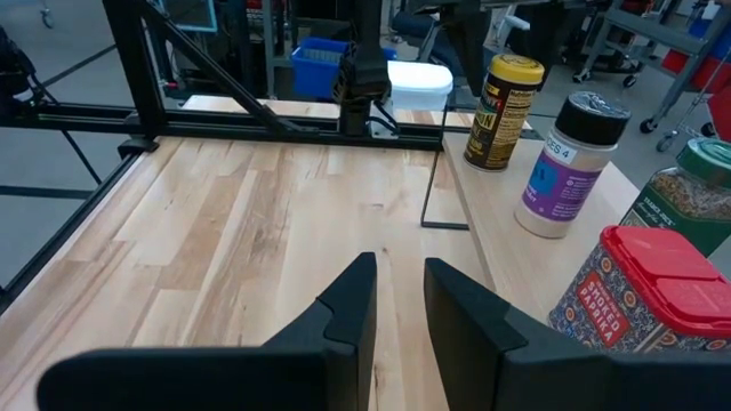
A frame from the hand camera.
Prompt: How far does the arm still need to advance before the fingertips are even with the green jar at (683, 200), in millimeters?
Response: ~125 millimeters.

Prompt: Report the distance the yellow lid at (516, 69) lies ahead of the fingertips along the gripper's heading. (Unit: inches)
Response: ~10.1 inches.

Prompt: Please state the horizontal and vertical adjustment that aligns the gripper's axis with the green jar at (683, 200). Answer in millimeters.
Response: 191 millimeters to the right, 21 millimeters down.

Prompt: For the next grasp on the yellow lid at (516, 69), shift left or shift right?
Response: Right.

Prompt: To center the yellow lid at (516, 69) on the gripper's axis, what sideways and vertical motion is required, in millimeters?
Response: 123 millimeters to the right, 57 millimeters up.

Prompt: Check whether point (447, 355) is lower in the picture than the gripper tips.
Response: Yes.

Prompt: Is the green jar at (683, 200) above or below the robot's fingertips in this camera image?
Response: Above.

